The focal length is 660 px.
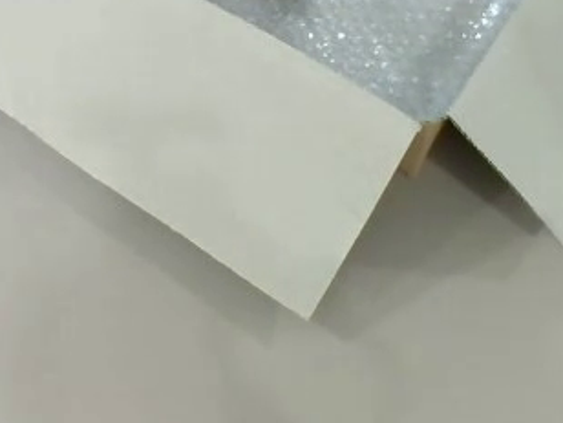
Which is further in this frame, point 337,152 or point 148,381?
point 148,381

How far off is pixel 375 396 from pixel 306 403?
0.043 meters

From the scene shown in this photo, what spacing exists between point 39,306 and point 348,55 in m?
0.260

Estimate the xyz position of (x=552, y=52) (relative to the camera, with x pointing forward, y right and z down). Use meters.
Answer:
(0.321, 0.140, -0.086)

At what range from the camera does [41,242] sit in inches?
16.95

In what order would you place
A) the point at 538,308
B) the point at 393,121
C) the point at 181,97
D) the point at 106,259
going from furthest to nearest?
the point at 106,259 > the point at 538,308 > the point at 181,97 > the point at 393,121

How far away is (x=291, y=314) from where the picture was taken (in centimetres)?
40.3

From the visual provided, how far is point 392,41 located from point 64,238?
25.0 centimetres

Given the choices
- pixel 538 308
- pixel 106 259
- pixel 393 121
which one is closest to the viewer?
pixel 393 121

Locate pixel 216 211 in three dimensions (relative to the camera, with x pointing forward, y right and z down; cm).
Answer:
(37.4, -3.7, 0.0)

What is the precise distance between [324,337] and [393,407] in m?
0.060

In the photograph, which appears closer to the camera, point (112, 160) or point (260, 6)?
point (112, 160)

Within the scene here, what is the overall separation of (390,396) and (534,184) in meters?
0.154

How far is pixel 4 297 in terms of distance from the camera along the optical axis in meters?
0.427

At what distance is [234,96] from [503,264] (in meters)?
0.192

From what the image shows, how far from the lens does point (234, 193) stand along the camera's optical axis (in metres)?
0.364

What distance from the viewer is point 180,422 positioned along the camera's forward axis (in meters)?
0.398

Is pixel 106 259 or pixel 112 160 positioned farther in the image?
pixel 106 259

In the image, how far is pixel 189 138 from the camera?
367 millimetres

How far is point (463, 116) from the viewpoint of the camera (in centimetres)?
30.2

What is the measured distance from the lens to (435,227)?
0.403 metres

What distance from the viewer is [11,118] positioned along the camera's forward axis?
45.2 cm

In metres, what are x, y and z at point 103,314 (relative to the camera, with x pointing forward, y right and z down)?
(0.416, -0.116, 0.064)
